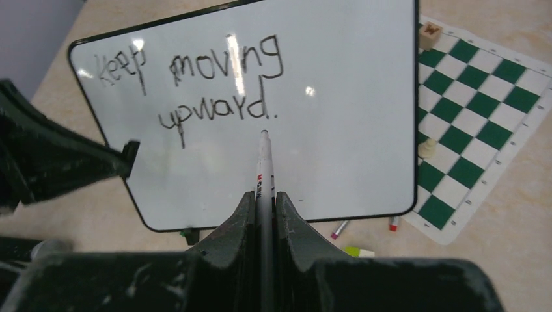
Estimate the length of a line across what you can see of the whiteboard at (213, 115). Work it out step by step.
Actual size ≈ 40.9 cm
Edges: (98, 123), (415, 102)
Apparent size = √((415 − 98)² + (123 − 102)²) = 318 px
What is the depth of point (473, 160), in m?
0.409
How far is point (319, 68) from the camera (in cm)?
31.4
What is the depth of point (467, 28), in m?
0.484
